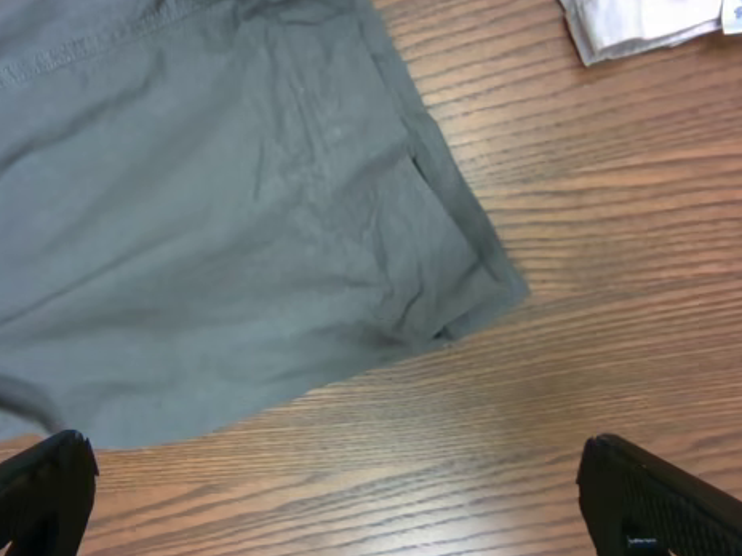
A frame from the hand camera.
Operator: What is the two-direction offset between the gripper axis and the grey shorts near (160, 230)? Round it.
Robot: 12 centimetres left; 5 centimetres down.
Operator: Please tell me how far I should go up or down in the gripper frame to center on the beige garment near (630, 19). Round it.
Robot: 8 centimetres up.
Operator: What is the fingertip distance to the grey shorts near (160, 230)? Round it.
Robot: 28 centimetres.
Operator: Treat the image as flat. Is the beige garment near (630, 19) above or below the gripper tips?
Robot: Above.
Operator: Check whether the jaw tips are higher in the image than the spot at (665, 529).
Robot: Yes.
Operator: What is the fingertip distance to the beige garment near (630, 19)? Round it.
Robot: 28 centimetres.
